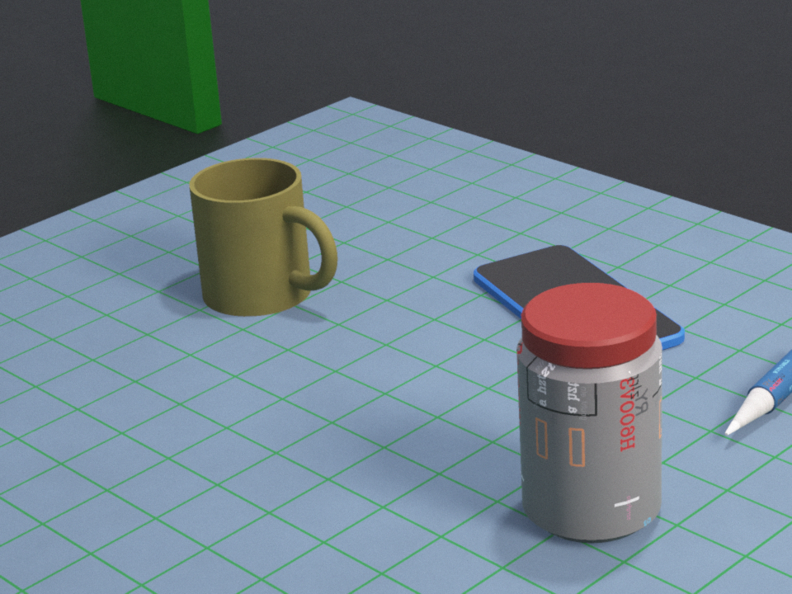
### Estimate how far from the lens pixel column 701, row 582 is. (in inches)
35 inches

### Estimate how far from the lens the jar located at column 590, row 412 is. (in inches)
35 inches

### Estimate how far from the lens the mug located at column 256, row 238 is. (in inches)
45 inches

### Estimate how far from the lens pixel column 529, row 473 is. (in inches)
37 inches

